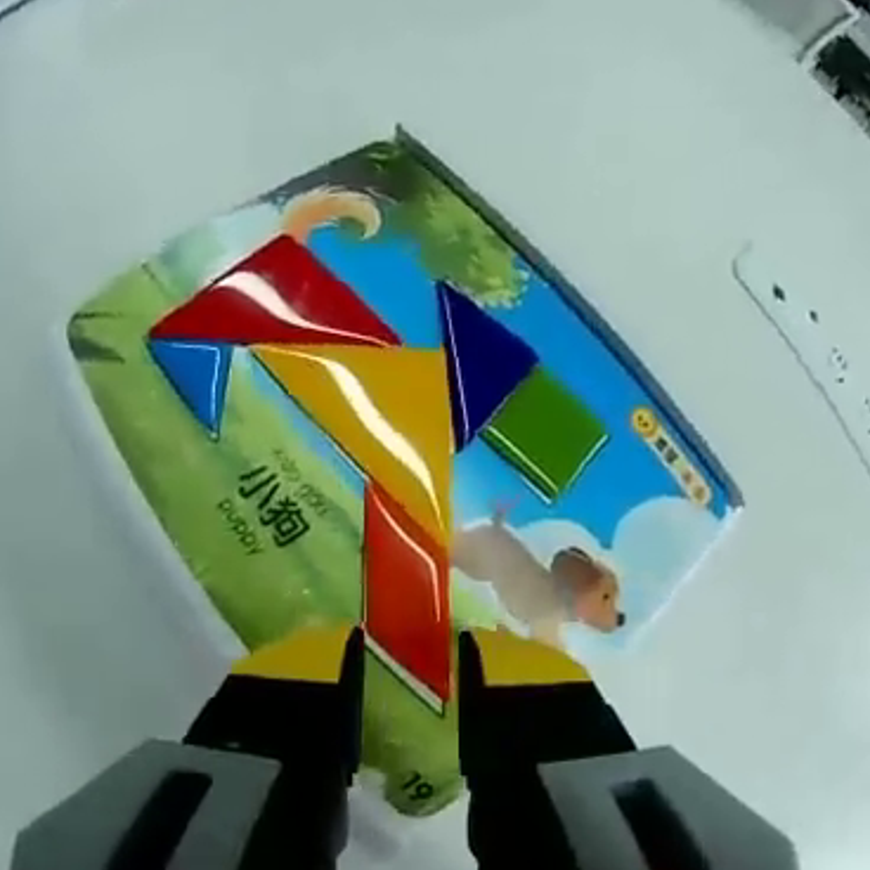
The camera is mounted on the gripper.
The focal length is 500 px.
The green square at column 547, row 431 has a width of 3.2 centimeters.
